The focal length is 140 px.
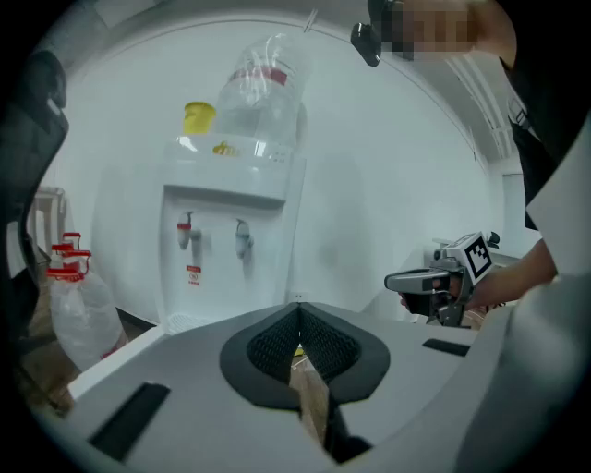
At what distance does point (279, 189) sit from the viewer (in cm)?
24.2

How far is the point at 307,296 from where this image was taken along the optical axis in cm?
59.8

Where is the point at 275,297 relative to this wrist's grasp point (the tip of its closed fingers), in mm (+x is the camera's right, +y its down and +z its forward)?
(-50, 73, 162)

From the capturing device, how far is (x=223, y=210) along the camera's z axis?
0.259 metres

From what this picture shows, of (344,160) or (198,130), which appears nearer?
(198,130)

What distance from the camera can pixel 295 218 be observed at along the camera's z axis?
0.260 m

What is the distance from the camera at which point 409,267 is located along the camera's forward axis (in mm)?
715

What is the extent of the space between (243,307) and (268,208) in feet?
0.756

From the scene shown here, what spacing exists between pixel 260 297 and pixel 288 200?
0.218m

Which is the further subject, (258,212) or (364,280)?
(364,280)

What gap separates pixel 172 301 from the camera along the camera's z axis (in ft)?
0.794

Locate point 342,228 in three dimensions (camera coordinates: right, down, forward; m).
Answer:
(0.201, -0.032, 0.594)

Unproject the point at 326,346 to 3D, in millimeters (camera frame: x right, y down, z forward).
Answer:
(18, 65, 68)

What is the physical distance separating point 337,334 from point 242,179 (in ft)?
0.822

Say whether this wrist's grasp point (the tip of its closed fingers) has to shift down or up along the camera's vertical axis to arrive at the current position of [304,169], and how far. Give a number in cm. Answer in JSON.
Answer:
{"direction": "up", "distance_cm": 18.0}

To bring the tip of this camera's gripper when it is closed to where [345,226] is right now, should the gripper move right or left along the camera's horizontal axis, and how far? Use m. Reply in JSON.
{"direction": "right", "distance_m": 0.211}

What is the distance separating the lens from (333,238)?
0.592m

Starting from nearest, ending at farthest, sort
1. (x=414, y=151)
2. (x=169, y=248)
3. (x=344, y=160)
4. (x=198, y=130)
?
(x=198, y=130), (x=169, y=248), (x=344, y=160), (x=414, y=151)

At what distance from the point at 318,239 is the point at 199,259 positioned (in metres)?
0.437

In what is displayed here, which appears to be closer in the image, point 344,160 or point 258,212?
point 258,212

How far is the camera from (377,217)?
2.046ft

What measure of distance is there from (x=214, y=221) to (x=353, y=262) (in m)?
0.589

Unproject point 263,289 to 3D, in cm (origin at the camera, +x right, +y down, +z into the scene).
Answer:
(-7.2, 11.9, 29.4)

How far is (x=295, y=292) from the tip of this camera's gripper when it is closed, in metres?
0.514

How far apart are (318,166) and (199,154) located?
0.455 meters

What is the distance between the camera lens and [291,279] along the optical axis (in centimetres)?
57.6

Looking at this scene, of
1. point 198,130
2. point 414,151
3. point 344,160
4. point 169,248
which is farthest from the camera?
point 414,151
